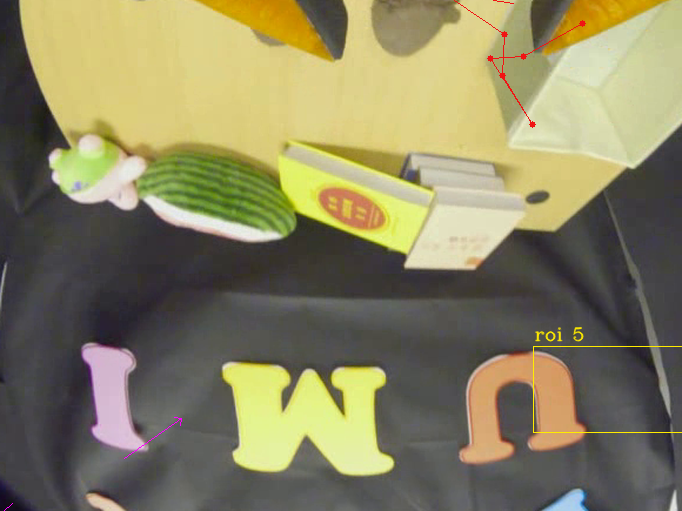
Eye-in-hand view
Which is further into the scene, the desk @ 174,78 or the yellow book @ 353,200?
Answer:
The yellow book.
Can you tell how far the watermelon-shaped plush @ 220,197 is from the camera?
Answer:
61.2 cm.
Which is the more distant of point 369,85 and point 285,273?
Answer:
Point 285,273.
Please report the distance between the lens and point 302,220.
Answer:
95.1 cm.
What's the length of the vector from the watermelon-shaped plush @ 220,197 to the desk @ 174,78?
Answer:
23.1 cm.
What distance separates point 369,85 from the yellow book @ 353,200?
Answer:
23.0 cm.
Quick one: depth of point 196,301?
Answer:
85.3 cm.
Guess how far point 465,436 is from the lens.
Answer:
77.3 cm.
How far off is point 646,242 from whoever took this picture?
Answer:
88.1 cm.
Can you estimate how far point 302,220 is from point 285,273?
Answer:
16.0 cm.
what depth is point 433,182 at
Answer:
61.3 cm.
